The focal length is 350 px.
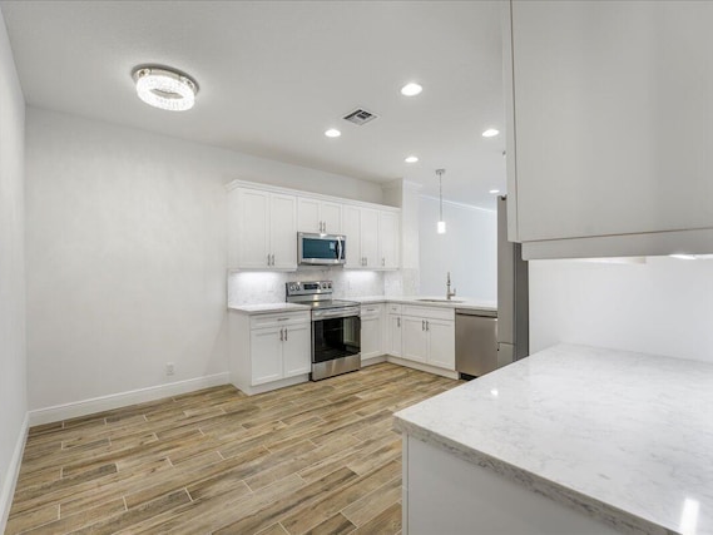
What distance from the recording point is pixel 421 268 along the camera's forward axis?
6901 mm

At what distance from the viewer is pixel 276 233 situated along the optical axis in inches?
169

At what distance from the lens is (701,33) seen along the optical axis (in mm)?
604

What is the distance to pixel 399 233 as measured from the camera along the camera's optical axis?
5.79 metres

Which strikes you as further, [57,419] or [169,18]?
[57,419]

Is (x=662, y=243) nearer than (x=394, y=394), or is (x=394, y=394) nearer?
(x=662, y=243)

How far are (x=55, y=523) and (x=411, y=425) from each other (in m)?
2.20

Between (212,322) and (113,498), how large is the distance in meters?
2.10

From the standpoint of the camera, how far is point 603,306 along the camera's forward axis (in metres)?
1.76

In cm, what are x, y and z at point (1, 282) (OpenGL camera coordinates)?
(-205, -9, -194)

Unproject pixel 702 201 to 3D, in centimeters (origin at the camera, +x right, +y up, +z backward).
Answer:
(57, 11, -61)

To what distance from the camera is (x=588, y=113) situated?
0.73m

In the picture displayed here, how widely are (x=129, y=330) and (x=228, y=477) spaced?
2.02 meters

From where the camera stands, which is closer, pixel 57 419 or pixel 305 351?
pixel 57 419

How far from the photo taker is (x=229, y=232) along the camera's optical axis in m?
4.09

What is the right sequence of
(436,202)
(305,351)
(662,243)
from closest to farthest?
1. (662,243)
2. (305,351)
3. (436,202)

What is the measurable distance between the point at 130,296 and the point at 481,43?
3.72 m

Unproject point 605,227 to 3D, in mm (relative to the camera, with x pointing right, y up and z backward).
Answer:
(494, 80, -719)

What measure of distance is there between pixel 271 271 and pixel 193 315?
106 cm

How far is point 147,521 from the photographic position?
1.84 meters

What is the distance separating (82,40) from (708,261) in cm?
353

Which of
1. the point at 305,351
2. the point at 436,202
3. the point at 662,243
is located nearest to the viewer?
the point at 662,243

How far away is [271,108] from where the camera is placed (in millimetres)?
3132
